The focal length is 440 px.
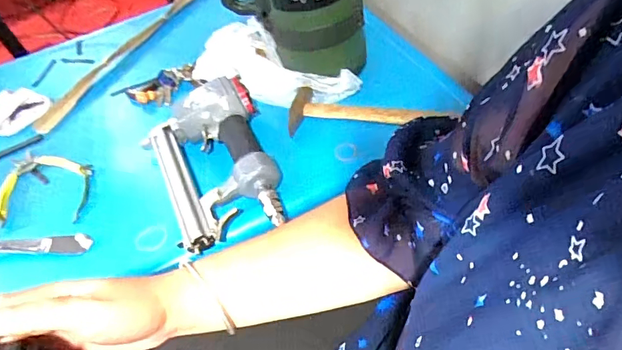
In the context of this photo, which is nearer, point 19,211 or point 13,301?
point 13,301

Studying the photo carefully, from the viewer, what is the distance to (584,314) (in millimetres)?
160

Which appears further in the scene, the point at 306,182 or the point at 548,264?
the point at 306,182

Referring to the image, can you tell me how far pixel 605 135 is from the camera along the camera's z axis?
175 mm

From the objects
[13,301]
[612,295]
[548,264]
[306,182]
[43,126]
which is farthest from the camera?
[43,126]

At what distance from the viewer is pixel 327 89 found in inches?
26.90

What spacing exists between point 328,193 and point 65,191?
1.228ft

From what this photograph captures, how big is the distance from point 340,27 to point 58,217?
0.468 meters

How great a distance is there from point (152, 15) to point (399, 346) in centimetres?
88.5

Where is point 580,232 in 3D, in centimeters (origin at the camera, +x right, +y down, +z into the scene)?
(11.2, 2.4, 17.5)

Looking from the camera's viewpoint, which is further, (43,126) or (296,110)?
(43,126)

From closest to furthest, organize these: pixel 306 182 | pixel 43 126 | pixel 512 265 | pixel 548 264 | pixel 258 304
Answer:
1. pixel 548 264
2. pixel 512 265
3. pixel 258 304
4. pixel 306 182
5. pixel 43 126

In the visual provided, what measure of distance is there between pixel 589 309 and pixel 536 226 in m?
0.052

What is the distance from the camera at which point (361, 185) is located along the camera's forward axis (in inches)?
14.56

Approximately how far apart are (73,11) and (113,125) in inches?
69.87

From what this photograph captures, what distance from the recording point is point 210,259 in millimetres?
347

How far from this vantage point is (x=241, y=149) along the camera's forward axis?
0.582 meters

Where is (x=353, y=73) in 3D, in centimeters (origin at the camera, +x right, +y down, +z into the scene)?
(6.6, -15.3, 67.3)

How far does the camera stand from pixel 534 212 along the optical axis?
20.8 cm

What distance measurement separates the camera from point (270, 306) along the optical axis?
353mm

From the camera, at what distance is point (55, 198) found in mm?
628

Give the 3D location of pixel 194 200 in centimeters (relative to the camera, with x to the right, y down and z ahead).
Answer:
(-14.4, 3.2, 55.0)

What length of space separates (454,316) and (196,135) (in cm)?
50.7
